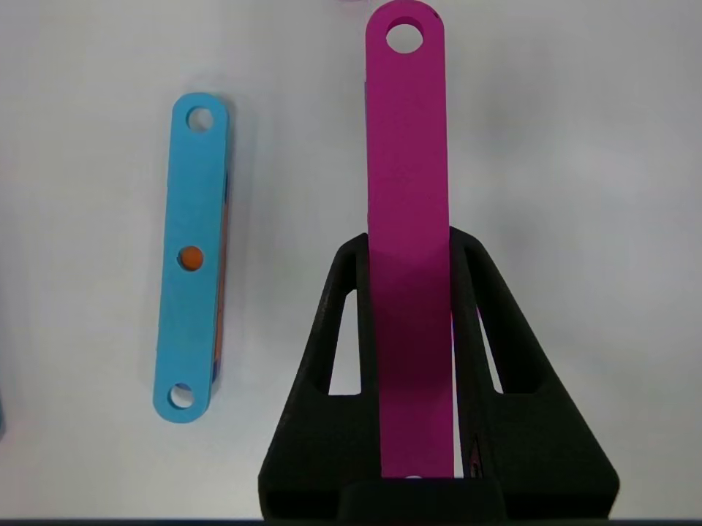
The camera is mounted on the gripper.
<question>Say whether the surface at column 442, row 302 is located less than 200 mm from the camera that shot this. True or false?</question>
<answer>true</answer>
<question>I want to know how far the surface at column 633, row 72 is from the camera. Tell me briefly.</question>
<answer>186 mm, roughly.</answer>
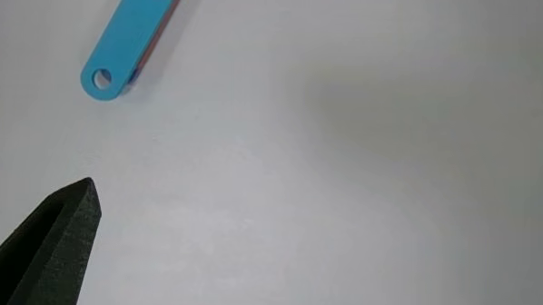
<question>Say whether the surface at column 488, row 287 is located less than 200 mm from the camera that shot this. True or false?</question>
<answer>false</answer>
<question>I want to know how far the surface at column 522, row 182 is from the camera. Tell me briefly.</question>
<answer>277 mm, roughly.</answer>
